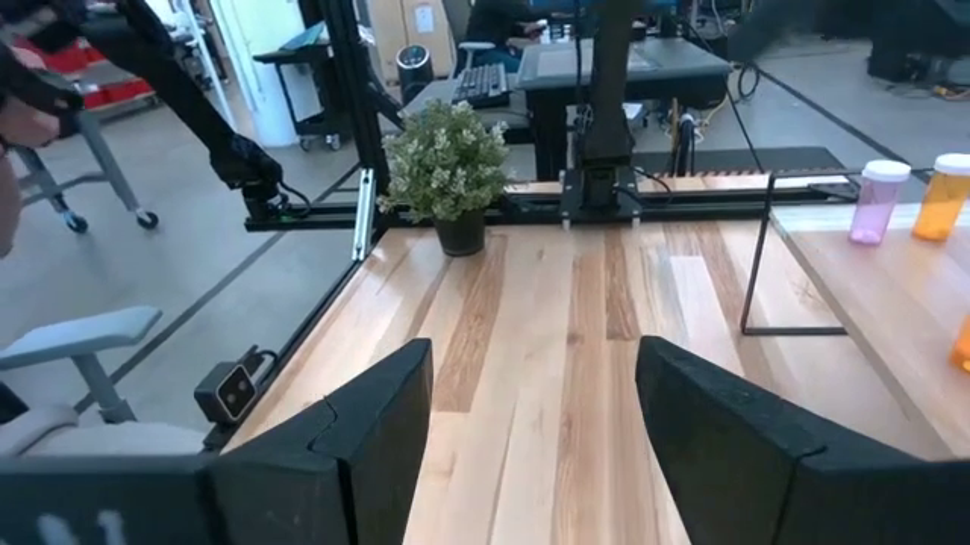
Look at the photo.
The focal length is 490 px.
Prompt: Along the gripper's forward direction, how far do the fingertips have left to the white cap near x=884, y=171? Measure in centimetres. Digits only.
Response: 26.7

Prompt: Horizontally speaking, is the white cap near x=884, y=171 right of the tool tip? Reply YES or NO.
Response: YES

